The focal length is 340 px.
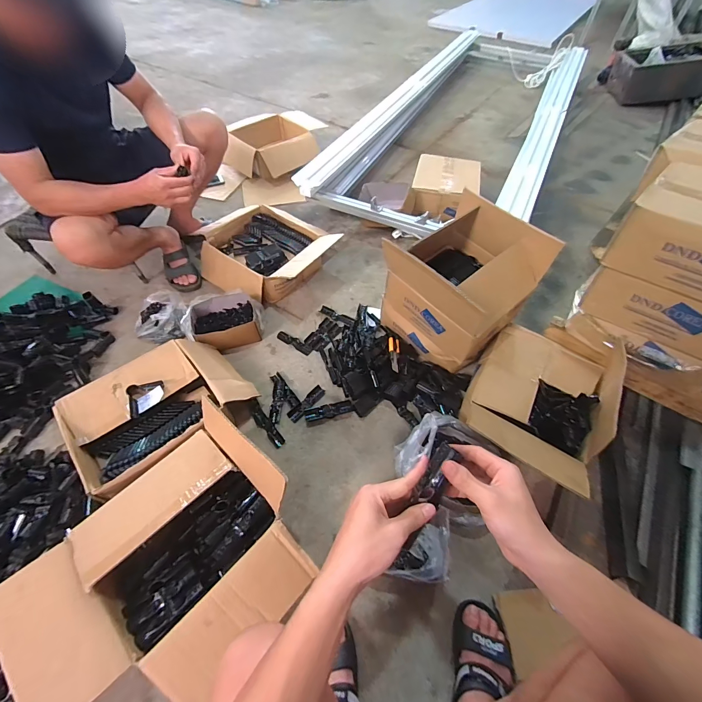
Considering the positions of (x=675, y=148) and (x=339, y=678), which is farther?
(x=675, y=148)

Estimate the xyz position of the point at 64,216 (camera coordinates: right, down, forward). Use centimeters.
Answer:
(-77.3, -36.2, 92.0)

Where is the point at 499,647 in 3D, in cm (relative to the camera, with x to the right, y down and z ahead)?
(28.4, 56.9, 65.3)

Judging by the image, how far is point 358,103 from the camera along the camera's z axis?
7.135 feet

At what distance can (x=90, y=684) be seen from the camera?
534 mm

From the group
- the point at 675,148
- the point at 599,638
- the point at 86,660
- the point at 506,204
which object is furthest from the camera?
the point at 506,204

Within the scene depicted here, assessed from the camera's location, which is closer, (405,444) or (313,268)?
(405,444)

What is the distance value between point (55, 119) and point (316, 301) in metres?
0.854

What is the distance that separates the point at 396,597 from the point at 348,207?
1.271 metres

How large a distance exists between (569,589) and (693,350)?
2.317ft

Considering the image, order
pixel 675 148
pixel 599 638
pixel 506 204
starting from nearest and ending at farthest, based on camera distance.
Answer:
pixel 599 638
pixel 675 148
pixel 506 204

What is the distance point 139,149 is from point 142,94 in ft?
0.562

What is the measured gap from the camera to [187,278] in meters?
1.250

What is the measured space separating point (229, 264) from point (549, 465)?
3.578 feet

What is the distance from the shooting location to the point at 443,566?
2.367 feet

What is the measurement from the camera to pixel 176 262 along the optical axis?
1255mm

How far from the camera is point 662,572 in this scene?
731 millimetres

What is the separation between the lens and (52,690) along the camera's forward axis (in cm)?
51.9

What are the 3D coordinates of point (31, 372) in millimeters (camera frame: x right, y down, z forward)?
(-898, 62, 960)

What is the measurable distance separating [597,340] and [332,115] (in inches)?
80.43

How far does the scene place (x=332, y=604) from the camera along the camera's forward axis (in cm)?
32.4

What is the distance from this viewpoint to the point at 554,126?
1.618 metres

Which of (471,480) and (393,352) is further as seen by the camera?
(393,352)
